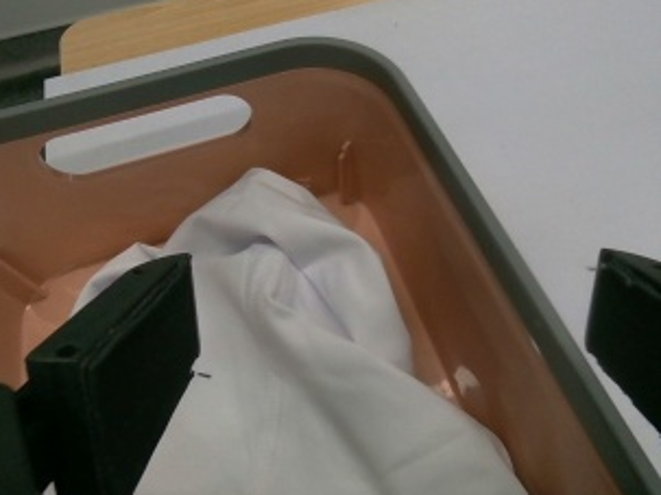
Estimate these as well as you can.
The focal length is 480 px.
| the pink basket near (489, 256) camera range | 5.5 inches. |
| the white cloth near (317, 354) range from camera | 6.0 inches. |
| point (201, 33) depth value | 14.3 inches. |
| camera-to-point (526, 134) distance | 10.6 inches. |
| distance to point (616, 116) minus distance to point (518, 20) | -1.9 inches. |
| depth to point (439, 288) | 7.3 inches. |
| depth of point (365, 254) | 6.7 inches. |
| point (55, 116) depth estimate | 6.9 inches. |
